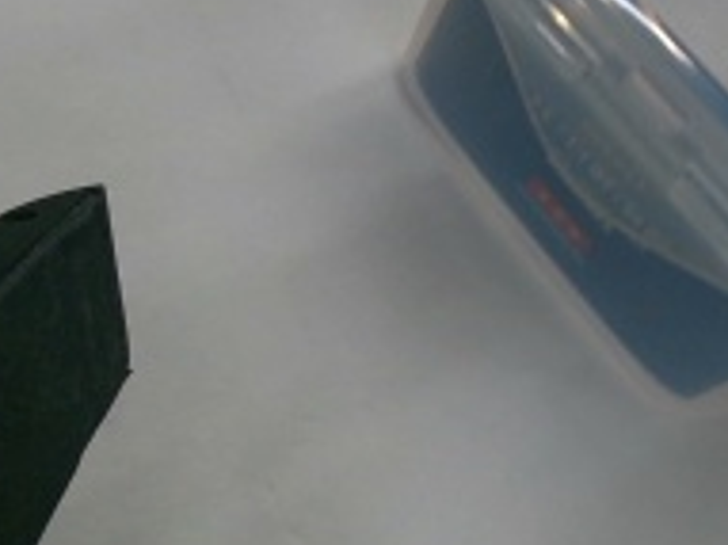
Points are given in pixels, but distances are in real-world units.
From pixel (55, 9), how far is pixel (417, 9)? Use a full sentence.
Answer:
The segment joining pixel (55, 9) and pixel (417, 9) has a length of 0.089 meters.
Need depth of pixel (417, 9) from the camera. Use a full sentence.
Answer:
As far as I can tell, pixel (417, 9) is 0.216 meters from the camera.
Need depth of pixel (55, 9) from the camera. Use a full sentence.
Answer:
As far as I can tell, pixel (55, 9) is 0.184 meters from the camera.
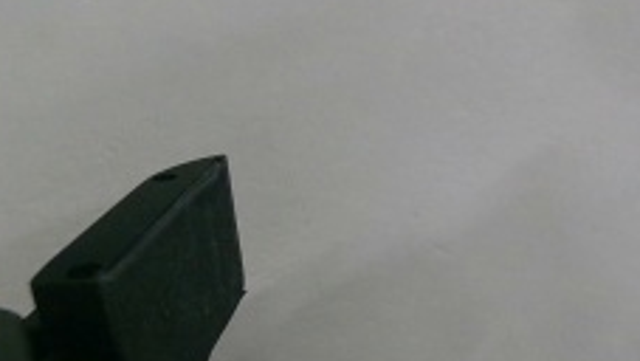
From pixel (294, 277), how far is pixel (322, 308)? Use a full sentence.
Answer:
The segment joining pixel (294, 277) and pixel (322, 308) has a length of 0.009 meters.
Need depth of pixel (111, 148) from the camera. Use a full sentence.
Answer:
As far as I can tell, pixel (111, 148) is 0.141 meters from the camera.
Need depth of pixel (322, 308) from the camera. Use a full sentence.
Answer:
As far as I can tell, pixel (322, 308) is 0.126 meters from the camera.
